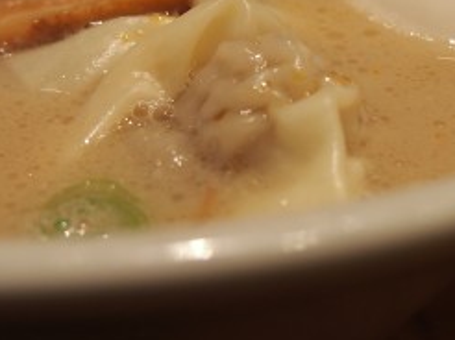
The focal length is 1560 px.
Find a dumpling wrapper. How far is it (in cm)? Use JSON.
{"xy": [165, 72], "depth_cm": 24.6}
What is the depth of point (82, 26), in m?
0.27
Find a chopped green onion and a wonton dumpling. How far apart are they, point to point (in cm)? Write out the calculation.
Chopped green onion: at (91, 211), depth ≈ 22.5 cm
Wonton dumpling: at (230, 100), depth ≈ 23.2 cm
Difference across the image ≈ 2.5 cm
Depth difference = 23.2 − 22.5 = 0.7 cm
Total distance = √(difference across the image² + depth difference²) = √(2.5² + 0.7²) = 2.6 cm
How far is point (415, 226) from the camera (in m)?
0.17
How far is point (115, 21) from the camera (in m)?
0.26
